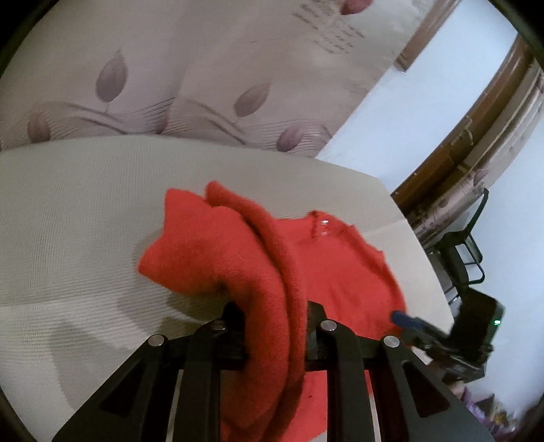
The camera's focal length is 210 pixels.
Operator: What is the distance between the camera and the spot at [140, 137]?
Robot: approximately 26.8 cm
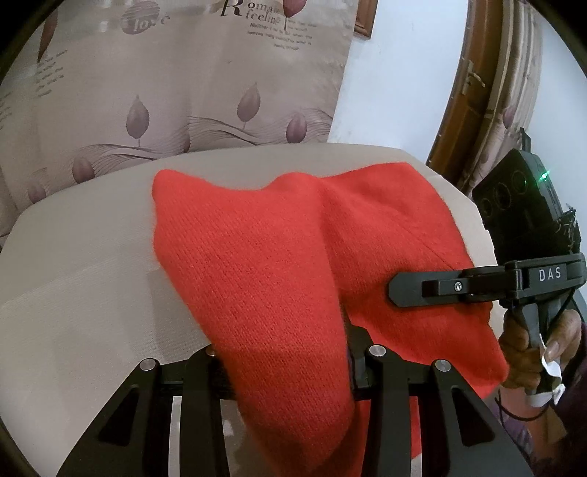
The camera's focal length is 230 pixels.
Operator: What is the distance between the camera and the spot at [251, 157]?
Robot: approximately 42.3 cm
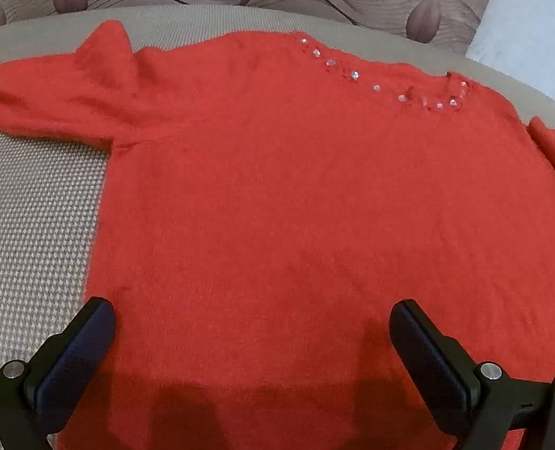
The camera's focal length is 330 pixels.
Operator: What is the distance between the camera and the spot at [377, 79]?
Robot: approximately 25.7 cm
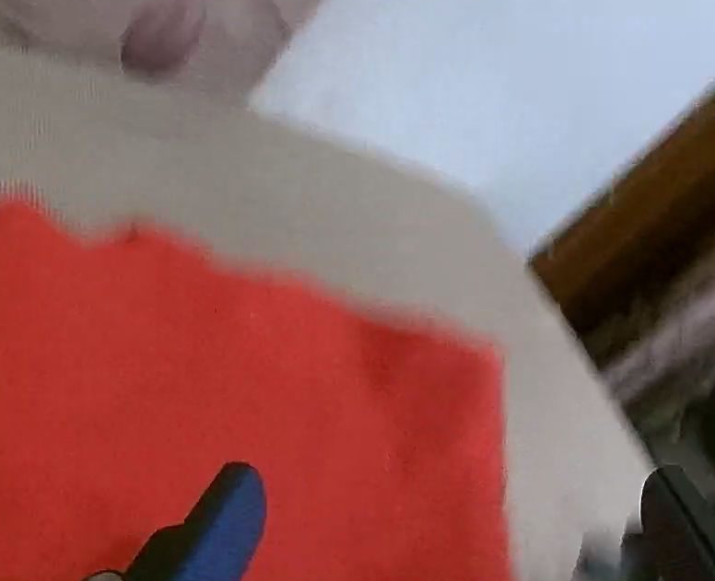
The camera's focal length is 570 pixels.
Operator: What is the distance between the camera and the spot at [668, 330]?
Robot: approximately 99.1 cm
